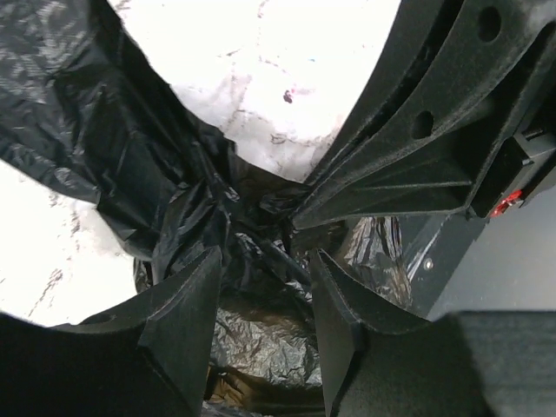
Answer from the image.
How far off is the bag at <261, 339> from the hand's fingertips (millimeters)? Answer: 69 millimeters
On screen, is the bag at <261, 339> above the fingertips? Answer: no
